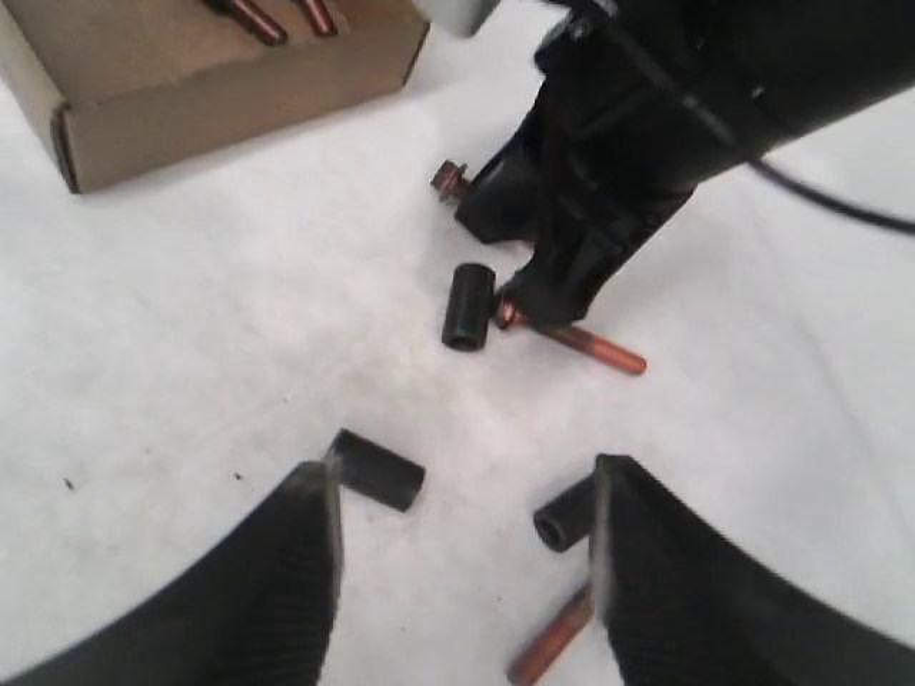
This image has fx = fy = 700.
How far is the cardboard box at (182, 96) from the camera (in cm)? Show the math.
Physical size ≈ 14.3 cm
Edges: (17, 96), (376, 96)
Apparent size = 376 - 17 = 359 px
Distance from the camera = focal length × physical size / apparent size = 700 × 14.3 / 359 = 27.9 cm
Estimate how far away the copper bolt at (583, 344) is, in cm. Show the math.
Physical size ≈ 7.3 cm
Edges: (496, 312), (646, 367)
Apparent size = √((646 - 496)² + (367 - 312)²) = 160 px
Distance from the camera = focal length × physical size / apparent size = 700 × 7.3 / 160 = 31.9 cm
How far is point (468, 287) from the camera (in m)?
0.294
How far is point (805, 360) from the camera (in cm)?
35.2
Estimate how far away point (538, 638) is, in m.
0.256
